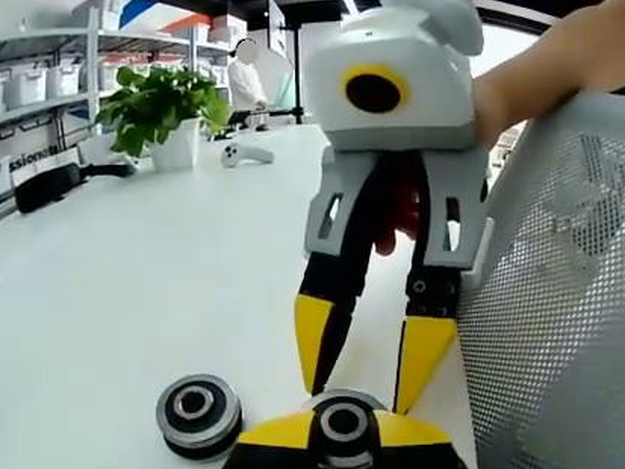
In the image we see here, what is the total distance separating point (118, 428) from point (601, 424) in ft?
0.811

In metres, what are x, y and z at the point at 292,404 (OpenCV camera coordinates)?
(-0.012, 0.085, 0.146)

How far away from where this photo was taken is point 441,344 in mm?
119

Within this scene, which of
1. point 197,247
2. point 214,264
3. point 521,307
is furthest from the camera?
point 197,247

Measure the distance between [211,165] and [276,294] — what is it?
0.629 meters

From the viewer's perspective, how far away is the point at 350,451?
0.105 meters

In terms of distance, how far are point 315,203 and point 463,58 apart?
0.107 meters

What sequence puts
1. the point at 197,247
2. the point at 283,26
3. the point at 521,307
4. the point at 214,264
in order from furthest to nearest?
the point at 283,26, the point at 197,247, the point at 214,264, the point at 521,307

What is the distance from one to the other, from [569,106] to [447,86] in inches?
6.36

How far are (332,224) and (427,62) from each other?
90 millimetres

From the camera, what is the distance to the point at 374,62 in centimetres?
10.9

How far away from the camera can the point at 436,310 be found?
12.5 centimetres

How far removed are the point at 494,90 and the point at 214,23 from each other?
5.140 meters

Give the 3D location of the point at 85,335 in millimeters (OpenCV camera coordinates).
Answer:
(-183, 72, 198)

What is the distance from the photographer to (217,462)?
115mm

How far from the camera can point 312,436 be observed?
0.311ft

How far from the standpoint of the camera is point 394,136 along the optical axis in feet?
0.474

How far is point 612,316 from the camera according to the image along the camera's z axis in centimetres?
10.3

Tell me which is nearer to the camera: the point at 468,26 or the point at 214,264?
the point at 468,26

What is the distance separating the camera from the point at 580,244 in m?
0.142

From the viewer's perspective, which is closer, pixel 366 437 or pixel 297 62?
pixel 366 437

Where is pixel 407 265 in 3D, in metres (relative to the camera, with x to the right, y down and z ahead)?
(0.083, 0.027, 0.271)

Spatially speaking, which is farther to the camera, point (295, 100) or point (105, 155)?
point (295, 100)
